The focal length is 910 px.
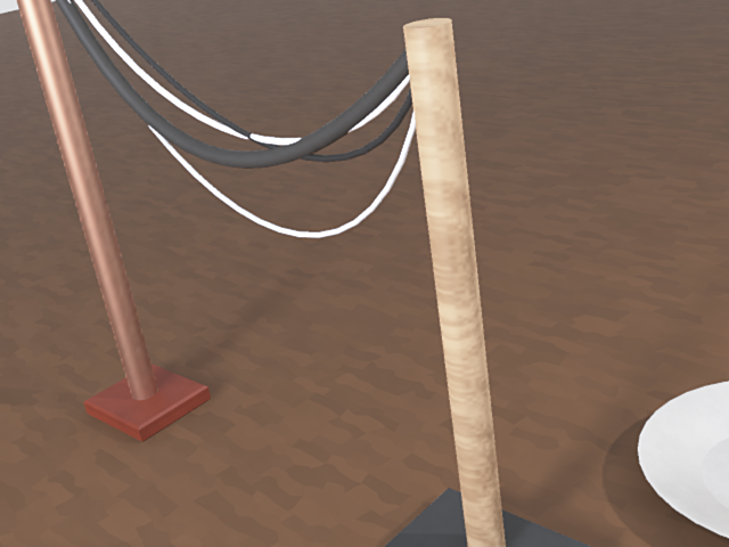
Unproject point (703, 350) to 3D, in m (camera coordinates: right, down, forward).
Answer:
(0.270, 0.061, 0.732)

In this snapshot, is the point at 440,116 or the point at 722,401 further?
the point at 722,401

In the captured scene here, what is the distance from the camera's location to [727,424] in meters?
0.628

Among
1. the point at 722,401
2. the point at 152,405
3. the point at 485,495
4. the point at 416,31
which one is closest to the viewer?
the point at 416,31

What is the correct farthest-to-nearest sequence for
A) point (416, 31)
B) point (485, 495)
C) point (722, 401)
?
point (722, 401) > point (485, 495) > point (416, 31)

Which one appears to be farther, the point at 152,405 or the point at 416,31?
the point at 152,405

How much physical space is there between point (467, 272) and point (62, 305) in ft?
2.177

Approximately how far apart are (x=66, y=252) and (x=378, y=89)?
0.806 metres

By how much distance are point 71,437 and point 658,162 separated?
30.26 inches

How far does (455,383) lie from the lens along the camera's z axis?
0.486m

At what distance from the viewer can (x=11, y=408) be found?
0.806 meters

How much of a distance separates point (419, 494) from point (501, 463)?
2.49 inches

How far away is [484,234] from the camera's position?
101.0 centimetres

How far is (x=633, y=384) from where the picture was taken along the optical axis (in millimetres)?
702

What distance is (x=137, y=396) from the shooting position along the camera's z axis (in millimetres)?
756

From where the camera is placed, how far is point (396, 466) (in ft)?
2.133

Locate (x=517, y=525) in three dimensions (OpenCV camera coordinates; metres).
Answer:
(0.093, 0.153, 0.555)

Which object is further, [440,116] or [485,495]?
[485,495]

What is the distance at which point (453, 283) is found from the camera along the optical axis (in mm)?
459

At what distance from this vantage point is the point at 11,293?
1.052 m

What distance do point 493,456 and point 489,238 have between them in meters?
0.512

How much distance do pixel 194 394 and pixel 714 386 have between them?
1.323ft

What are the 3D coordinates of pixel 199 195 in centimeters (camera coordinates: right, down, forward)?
(-23.2, -11.0, 128.4)
